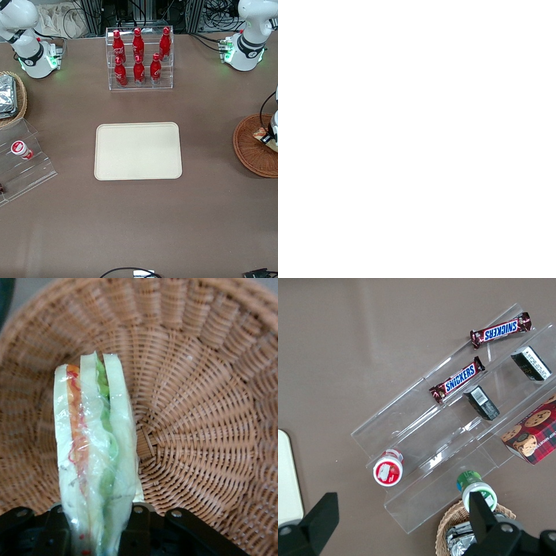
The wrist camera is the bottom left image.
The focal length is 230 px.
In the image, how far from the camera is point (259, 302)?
0.149 metres

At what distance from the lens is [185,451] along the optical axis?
0.208 m

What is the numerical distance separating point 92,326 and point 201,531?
0.585 ft

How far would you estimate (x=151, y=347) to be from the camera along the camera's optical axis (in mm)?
203

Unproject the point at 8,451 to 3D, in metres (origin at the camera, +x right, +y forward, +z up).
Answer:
(-0.129, 0.213, -0.035)

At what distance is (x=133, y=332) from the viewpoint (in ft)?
0.664

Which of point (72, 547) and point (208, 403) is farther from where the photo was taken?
point (208, 403)

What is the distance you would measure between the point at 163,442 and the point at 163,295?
0.122m

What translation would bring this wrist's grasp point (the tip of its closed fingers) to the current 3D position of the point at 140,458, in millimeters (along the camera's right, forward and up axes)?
(24, 53, 15)

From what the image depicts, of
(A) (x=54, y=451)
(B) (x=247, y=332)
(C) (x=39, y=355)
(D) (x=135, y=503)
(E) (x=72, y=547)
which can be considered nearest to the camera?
(E) (x=72, y=547)

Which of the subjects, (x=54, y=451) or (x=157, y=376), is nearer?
(x=157, y=376)

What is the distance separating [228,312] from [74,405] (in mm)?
127

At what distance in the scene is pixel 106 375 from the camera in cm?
14.1

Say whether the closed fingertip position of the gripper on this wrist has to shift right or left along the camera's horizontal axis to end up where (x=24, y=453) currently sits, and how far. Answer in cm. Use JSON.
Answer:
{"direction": "left", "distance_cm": 9.6}

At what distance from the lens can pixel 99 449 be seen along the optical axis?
0.373 ft

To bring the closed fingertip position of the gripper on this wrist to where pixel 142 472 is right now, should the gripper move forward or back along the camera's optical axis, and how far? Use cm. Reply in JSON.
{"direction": "forward", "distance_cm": 5.5}

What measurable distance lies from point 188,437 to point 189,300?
11.1cm

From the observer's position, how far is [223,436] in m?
0.201

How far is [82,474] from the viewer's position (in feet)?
0.353

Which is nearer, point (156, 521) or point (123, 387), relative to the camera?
point (156, 521)

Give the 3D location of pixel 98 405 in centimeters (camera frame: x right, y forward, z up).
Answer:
(-2.3, 12.5, 0.7)

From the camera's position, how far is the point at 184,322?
18.9 centimetres

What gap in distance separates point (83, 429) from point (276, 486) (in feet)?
0.535

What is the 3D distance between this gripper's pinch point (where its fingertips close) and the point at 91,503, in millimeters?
60

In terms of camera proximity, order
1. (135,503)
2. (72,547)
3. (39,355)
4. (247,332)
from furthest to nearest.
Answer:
(39,355) → (247,332) → (135,503) → (72,547)

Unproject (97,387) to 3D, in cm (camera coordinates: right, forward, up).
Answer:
(-2.5, 13.0, 1.7)

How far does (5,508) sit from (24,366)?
137mm
